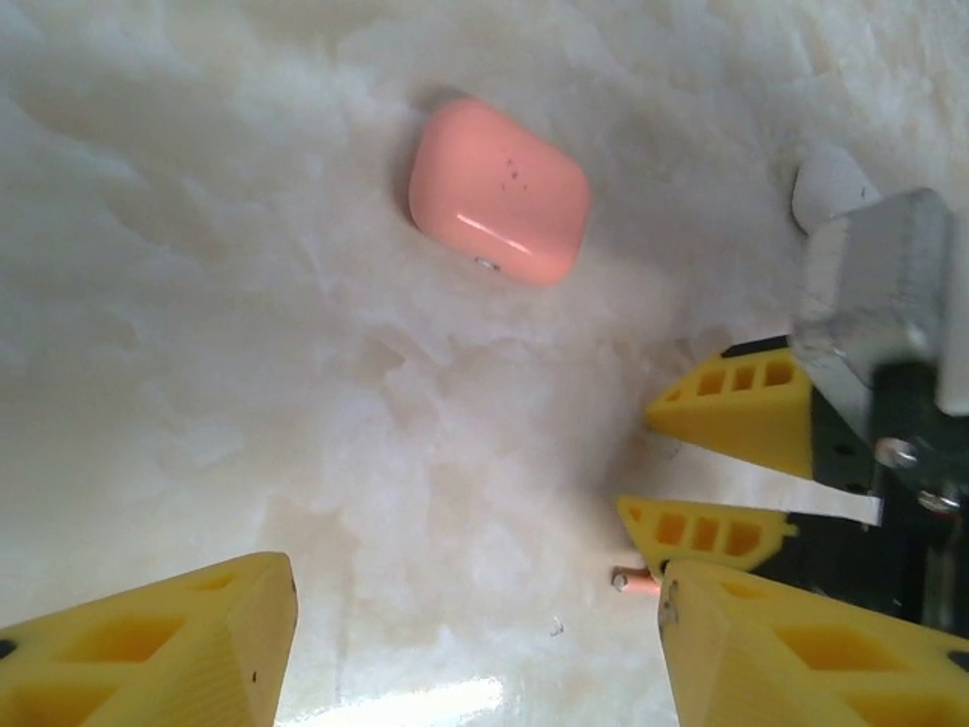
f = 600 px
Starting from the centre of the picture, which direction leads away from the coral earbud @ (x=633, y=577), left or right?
left
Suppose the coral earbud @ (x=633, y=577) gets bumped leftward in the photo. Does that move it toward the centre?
yes
